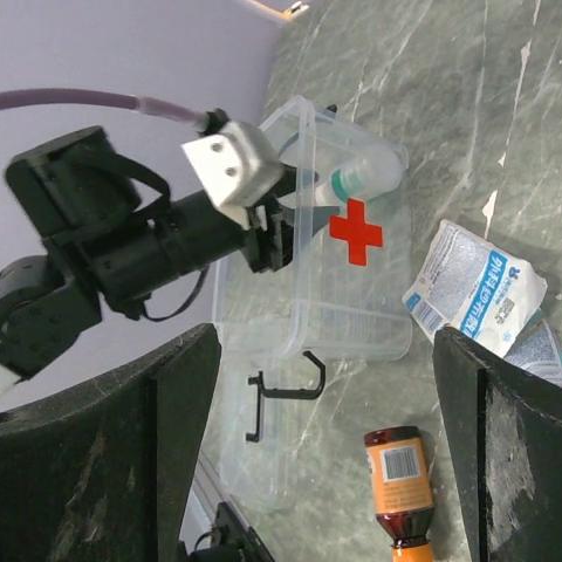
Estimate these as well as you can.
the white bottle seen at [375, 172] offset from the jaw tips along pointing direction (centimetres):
25.5
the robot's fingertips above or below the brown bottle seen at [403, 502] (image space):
above
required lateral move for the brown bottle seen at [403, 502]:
right
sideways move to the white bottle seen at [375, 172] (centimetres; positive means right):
+3.1
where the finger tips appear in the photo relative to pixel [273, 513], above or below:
above
